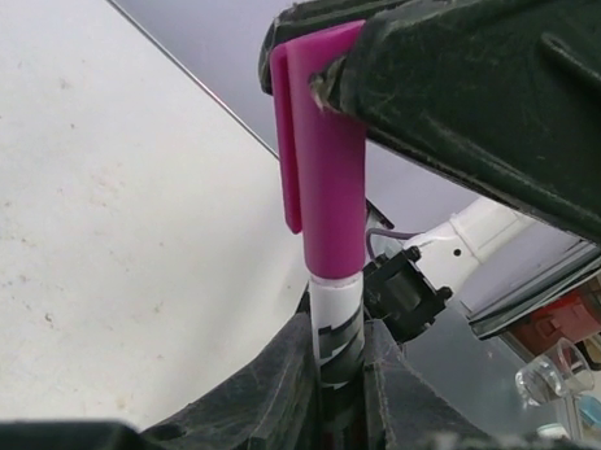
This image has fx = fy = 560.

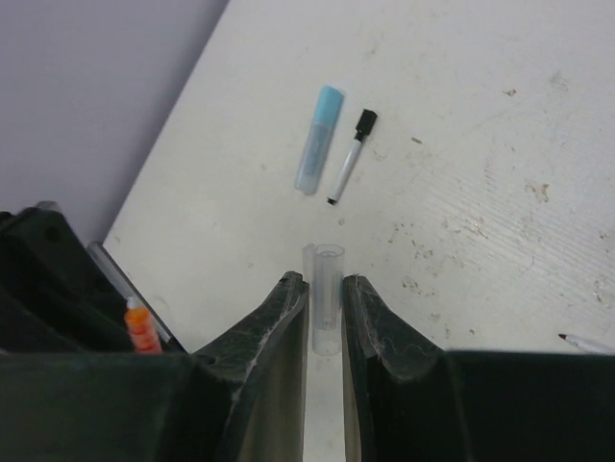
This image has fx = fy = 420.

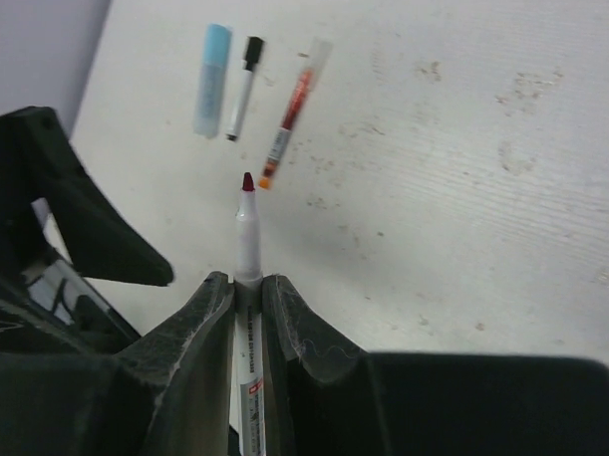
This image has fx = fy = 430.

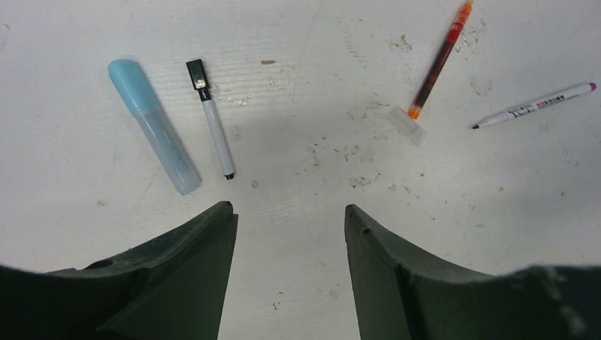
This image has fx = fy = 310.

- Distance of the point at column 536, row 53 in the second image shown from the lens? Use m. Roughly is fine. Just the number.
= 0.35
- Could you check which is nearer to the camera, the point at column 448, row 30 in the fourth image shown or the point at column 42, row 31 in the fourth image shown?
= point at column 42, row 31 in the fourth image shown
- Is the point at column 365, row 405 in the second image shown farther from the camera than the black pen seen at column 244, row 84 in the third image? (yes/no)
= no
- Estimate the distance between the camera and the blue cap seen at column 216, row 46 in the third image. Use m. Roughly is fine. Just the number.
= 0.45
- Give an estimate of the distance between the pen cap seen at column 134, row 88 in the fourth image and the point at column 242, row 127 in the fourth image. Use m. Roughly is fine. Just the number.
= 0.09
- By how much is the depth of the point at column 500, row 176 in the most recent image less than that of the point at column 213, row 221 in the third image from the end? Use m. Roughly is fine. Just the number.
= 0.22
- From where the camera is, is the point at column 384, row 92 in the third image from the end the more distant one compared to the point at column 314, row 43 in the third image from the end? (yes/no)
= no
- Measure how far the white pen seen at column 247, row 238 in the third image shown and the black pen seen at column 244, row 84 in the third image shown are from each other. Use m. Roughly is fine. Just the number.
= 0.34
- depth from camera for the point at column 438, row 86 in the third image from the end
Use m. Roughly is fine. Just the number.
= 0.40
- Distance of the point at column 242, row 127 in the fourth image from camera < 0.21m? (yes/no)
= no
